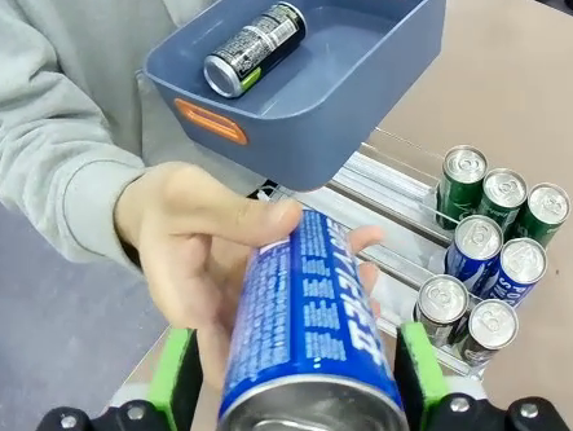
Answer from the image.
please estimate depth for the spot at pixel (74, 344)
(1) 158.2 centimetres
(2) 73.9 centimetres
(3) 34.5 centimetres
1
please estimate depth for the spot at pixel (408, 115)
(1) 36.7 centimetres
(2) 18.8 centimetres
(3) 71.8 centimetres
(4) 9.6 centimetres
3
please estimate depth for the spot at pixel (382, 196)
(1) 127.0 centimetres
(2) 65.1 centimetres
2
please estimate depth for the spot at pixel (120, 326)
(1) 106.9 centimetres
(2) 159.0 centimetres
2
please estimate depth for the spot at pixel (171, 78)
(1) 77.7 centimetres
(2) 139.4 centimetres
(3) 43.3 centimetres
3
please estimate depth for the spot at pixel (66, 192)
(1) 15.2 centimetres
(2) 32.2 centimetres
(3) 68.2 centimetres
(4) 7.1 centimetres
2
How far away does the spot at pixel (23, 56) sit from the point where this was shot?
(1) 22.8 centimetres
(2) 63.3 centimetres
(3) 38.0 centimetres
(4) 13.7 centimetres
3
